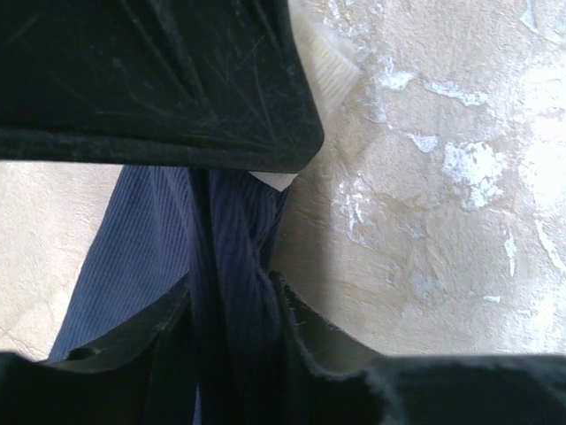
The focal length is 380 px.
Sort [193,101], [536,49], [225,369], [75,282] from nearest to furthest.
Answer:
[193,101], [225,369], [536,49], [75,282]

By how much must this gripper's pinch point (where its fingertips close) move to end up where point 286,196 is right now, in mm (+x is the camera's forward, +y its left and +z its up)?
(14, -19, 32)

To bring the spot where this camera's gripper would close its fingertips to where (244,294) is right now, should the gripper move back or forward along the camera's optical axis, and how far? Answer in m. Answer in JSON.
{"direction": "back", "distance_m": 0.048}

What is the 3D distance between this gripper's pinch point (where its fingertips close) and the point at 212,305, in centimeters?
4.9

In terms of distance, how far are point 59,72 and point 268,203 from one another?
0.069 m

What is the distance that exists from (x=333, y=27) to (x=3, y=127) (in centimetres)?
13.6

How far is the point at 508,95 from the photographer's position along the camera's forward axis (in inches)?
5.42

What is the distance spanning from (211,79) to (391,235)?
10.5 centimetres

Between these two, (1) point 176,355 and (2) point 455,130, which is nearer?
(1) point 176,355

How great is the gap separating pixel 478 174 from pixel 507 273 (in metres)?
0.037

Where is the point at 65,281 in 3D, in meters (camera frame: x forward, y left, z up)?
(0.197, 0.117, -0.037)

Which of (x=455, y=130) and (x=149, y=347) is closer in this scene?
(x=149, y=347)

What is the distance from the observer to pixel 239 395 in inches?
3.90

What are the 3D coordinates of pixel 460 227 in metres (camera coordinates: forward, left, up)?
(0.145, -0.065, -0.006)

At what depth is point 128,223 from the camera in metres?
0.177

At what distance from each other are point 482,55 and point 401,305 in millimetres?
96

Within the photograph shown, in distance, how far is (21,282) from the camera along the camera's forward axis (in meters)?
0.205

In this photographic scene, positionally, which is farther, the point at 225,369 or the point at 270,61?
the point at 225,369

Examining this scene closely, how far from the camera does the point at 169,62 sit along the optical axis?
0.197 feet

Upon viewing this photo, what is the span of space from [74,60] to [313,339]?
67 millimetres

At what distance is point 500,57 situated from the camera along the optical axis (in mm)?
137

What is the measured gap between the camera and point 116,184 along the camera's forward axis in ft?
0.585

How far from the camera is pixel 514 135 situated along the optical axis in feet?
0.454

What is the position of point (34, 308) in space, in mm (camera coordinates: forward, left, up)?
(204, 140, -54)

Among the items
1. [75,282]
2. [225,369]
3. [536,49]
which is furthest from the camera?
[75,282]

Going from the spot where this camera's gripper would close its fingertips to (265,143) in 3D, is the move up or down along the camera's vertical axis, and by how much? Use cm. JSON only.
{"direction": "up", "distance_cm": 4.0}

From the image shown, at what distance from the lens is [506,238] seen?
0.142m
